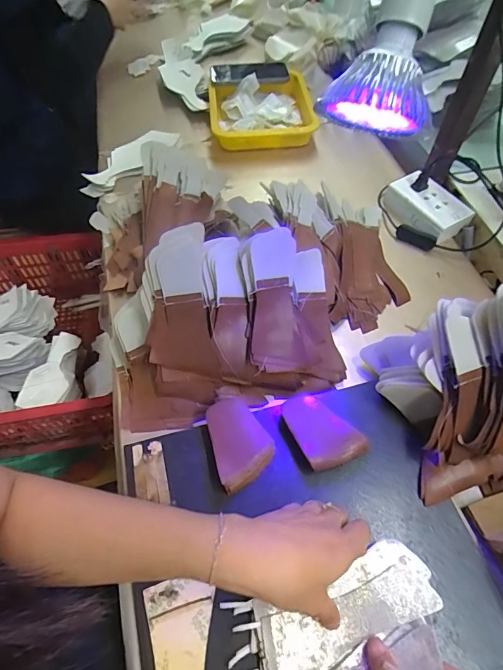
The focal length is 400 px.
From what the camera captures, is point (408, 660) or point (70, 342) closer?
point (408, 660)

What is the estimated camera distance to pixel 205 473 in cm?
41.0

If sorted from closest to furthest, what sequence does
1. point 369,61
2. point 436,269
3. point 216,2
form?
1. point 369,61
2. point 436,269
3. point 216,2

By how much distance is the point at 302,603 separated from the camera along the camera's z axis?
280 mm

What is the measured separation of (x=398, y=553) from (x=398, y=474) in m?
0.075

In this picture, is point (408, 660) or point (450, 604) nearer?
point (408, 660)

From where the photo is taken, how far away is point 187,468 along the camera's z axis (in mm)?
412

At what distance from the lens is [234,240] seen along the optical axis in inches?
18.17

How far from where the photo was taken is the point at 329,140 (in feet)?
2.506

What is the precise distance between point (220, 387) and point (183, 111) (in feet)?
2.229

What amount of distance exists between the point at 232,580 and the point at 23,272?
881mm

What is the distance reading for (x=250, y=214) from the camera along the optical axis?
2.022 ft

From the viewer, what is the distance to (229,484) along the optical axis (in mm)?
386

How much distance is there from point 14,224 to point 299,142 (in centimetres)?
66.7

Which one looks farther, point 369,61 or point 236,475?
point 236,475

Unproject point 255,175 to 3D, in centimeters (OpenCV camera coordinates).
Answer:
(0.7, -28.6, 71.8)

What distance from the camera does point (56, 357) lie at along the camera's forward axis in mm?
830

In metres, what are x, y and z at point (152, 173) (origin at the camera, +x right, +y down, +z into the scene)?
(-0.142, -0.231, 0.573)

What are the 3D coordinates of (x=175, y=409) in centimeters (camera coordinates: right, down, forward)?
(-8.7, 8.5, 45.9)

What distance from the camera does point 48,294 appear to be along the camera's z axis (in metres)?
0.983

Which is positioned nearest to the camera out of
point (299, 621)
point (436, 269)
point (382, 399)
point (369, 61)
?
point (369, 61)

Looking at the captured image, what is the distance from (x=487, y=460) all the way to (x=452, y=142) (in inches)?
18.43

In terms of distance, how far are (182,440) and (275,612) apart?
0.583 feet
